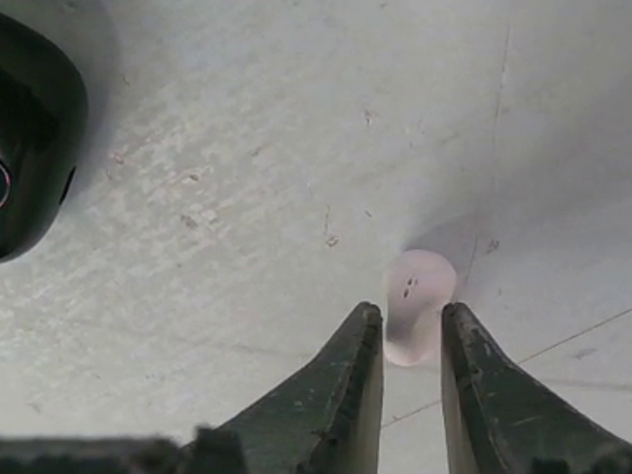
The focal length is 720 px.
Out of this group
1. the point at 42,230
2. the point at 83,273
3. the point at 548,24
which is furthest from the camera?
the point at 83,273

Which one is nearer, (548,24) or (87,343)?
(548,24)

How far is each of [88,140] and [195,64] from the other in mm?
31

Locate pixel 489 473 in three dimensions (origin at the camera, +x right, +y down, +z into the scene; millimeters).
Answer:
(16, 22, 65)

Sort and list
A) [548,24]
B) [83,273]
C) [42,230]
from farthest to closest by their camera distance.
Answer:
[83,273], [42,230], [548,24]

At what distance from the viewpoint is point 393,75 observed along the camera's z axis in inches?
5.72

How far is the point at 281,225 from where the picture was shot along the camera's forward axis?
0.546ft

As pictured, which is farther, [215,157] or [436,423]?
[436,423]

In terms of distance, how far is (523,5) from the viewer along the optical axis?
134 mm

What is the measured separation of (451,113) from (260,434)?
87 millimetres

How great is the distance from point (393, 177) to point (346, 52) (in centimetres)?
2.9

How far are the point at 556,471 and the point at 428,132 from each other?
116 mm

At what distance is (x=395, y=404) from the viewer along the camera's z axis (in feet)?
0.619

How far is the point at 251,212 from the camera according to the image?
166 millimetres

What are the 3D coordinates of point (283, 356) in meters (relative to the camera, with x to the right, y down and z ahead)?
(-0.008, 0.030, 0.186)

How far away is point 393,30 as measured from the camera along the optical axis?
141 mm

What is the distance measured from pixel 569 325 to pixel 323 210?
66mm

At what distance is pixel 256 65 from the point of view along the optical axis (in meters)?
0.149

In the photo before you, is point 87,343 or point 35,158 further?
point 87,343

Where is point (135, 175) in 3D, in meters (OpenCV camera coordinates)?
(-0.039, -0.014, 0.165)

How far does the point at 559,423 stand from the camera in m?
0.080

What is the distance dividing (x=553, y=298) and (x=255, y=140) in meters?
0.078

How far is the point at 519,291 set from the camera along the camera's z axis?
16.6cm
